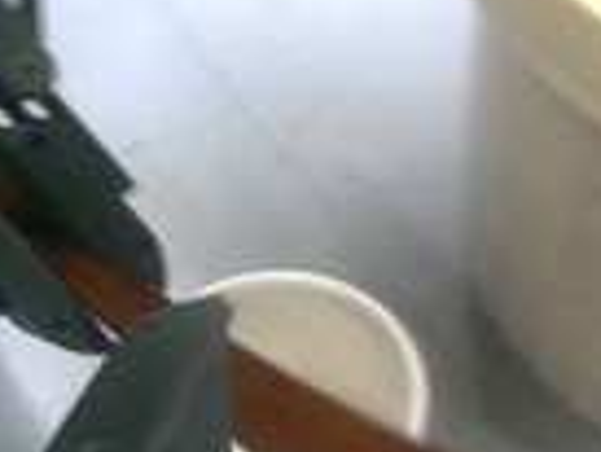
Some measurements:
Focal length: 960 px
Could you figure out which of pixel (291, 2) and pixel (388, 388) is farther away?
The more distant is pixel (291, 2).
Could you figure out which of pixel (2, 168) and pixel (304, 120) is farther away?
The more distant is pixel (304, 120).
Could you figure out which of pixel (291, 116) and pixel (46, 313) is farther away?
The more distant is pixel (291, 116).
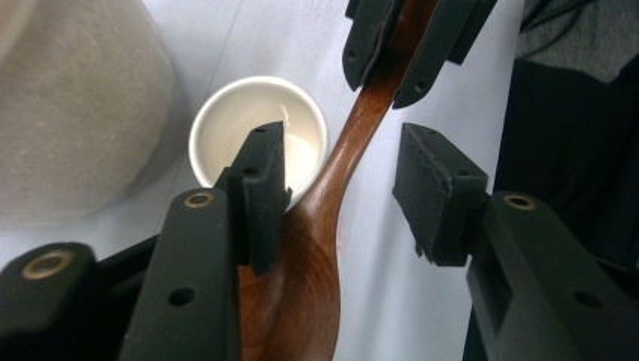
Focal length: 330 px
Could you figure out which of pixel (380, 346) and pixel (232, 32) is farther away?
The more distant is pixel (232, 32).
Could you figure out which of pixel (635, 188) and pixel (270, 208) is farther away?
The more distant is pixel (635, 188).
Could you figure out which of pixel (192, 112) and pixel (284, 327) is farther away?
The more distant is pixel (192, 112).
